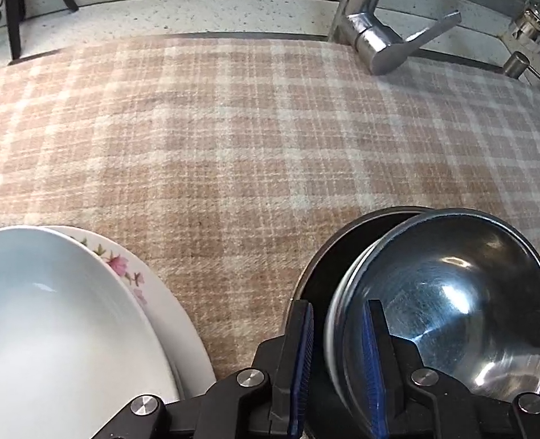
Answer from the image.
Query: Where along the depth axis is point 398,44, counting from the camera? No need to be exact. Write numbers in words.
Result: two hundred seventy-one millimetres
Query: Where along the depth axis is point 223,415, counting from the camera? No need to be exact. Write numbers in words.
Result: sixty-eight millimetres
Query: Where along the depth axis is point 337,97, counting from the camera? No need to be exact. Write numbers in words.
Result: two hundred eighty-nine millimetres
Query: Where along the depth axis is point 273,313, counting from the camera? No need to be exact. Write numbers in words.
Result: two hundred thirteen millimetres
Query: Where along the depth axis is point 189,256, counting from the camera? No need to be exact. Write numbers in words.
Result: two hundred eighteen millimetres
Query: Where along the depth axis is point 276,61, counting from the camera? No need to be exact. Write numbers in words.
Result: three hundred millimetres
